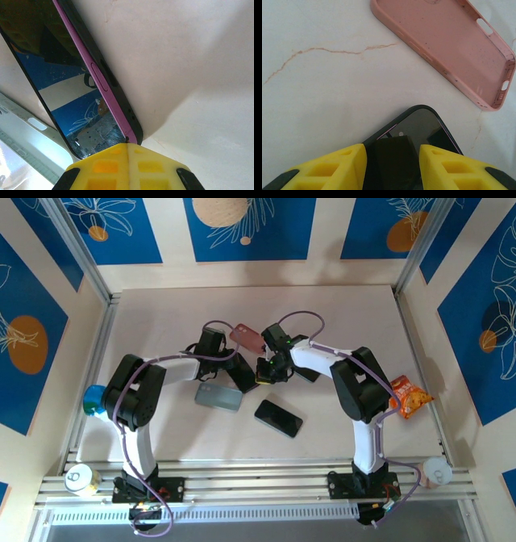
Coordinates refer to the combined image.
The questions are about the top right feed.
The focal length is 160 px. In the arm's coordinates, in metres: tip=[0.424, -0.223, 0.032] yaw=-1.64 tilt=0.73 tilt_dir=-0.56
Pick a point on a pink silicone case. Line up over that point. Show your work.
Pink silicone case: at (452, 51)
Going straight down, the gripper lands at: (388, 151)
Gap right in the picture ≈ 0.065 m
Gap up in the picture ≈ 0.081 m
Picture right, in the arm's axes = (cos(yaw), sin(yaw)) = (cos(-1.64), sin(-1.64)) = (-0.069, -0.998)
Picture up, in the arm's axes = (-sin(yaw), cos(yaw)) = (0.998, -0.069)
Move = gap right × picture right + gap up × picture up = 0.065 × (-0.069, -0.998) + 0.081 × (0.998, -0.069) = (0.076, -0.070) m
New position = tip + move = (0.424, -0.223) + (0.076, -0.070) = (0.500, -0.293) m
Distance to move = √(0.076² + (-0.070)²) = 0.103 m
Lined up before the move (within 0.02 m)? 0.103 ≥ 0.02, so no
